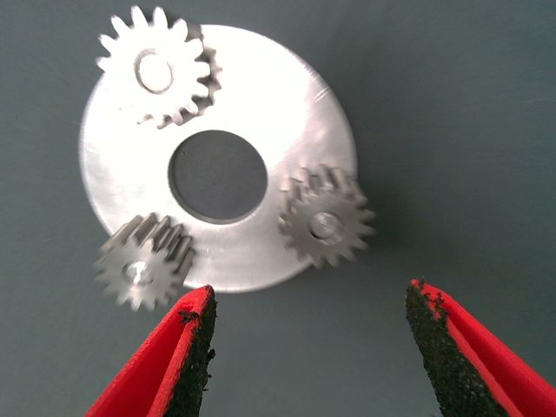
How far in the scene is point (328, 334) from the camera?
21.8 centimetres

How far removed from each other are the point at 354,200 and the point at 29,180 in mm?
169

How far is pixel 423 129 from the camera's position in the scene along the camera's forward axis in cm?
16.5

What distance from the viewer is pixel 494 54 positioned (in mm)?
152

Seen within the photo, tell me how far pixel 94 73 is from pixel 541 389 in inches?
7.44

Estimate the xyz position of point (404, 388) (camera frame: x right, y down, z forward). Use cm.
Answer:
(8.7, 13.3, 23.8)

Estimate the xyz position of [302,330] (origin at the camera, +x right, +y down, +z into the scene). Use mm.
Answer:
(12, 83, 217)

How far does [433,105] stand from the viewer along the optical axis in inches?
6.33

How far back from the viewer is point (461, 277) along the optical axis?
200mm

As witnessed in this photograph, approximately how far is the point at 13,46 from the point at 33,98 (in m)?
0.023

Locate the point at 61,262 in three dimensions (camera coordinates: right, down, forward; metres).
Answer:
(-0.132, 0.035, 0.196)

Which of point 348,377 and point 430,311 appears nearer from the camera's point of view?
point 430,311

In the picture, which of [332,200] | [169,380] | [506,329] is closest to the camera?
[169,380]

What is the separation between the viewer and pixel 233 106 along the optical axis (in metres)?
0.154

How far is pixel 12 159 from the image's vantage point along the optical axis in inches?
6.74

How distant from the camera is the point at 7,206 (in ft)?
0.596

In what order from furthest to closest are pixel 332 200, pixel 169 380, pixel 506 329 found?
pixel 506 329
pixel 332 200
pixel 169 380

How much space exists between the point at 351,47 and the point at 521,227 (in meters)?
0.139

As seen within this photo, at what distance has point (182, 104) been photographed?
0.128m

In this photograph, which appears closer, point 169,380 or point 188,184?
point 169,380

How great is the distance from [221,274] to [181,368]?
12.8 centimetres

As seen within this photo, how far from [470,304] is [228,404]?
18.4cm
